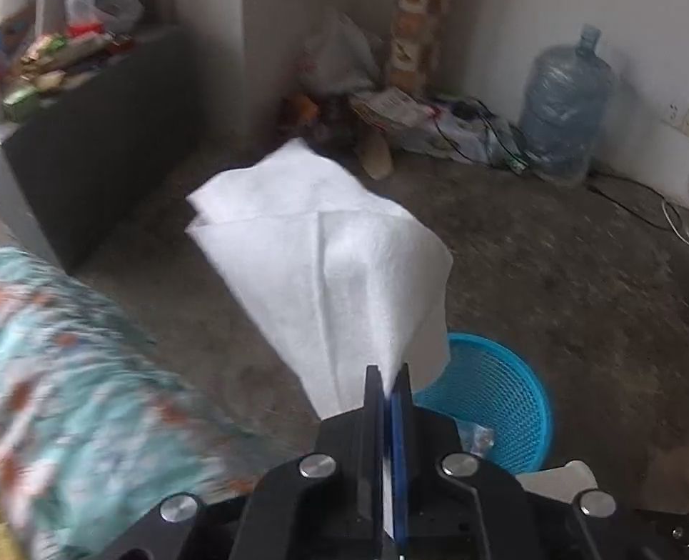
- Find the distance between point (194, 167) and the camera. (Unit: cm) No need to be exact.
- 120cm
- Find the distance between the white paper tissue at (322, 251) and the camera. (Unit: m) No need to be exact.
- 0.14m
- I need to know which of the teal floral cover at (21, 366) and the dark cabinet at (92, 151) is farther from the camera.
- The dark cabinet
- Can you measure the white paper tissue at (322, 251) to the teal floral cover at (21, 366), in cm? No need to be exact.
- 26cm
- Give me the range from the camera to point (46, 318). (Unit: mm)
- 293mm
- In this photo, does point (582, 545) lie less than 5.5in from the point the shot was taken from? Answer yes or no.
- Yes
